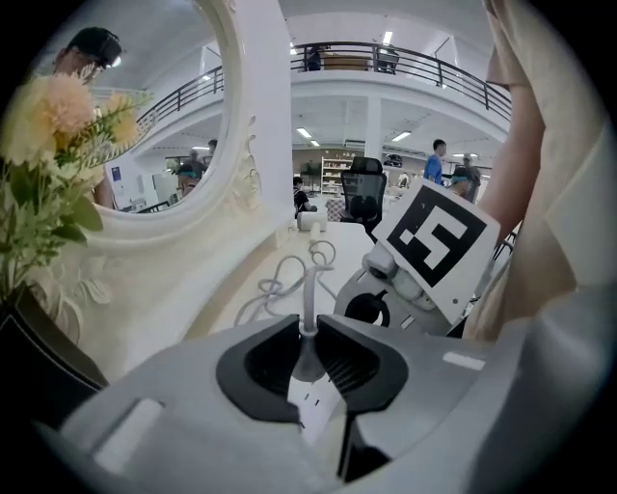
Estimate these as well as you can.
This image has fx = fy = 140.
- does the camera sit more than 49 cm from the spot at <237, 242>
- No
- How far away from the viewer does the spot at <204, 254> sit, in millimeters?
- 276 mm
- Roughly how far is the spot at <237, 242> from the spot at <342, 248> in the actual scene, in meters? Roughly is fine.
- 0.30 m
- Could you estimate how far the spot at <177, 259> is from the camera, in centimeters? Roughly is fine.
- 22 cm
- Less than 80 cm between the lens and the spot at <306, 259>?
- Yes
